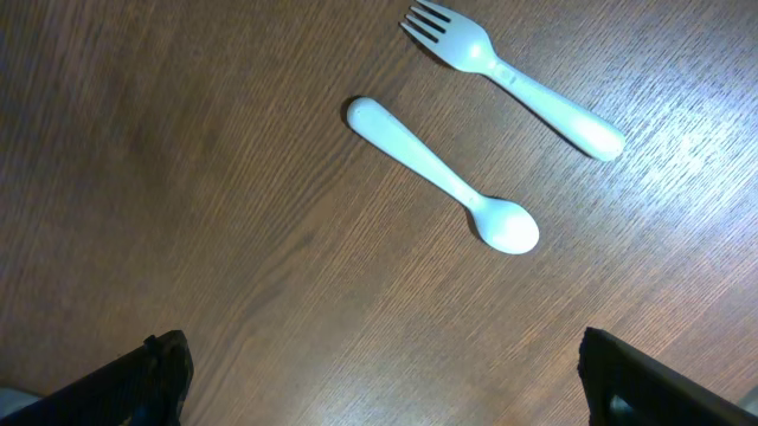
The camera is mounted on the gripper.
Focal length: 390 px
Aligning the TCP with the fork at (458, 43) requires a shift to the right.
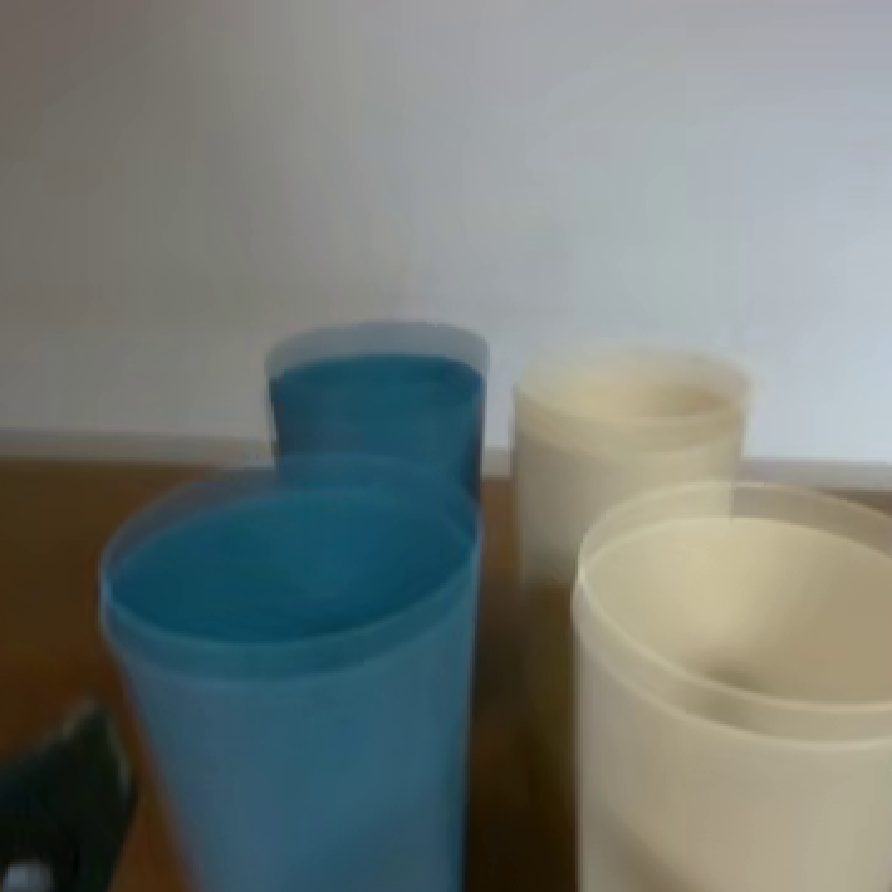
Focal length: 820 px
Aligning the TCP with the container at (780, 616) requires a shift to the right.
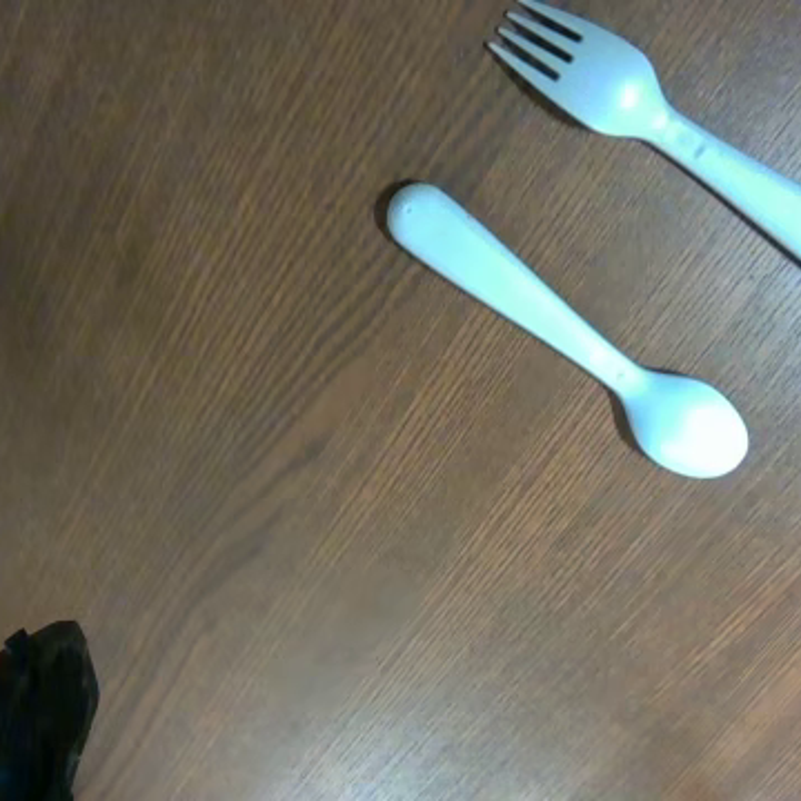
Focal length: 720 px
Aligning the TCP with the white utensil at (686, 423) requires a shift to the right.
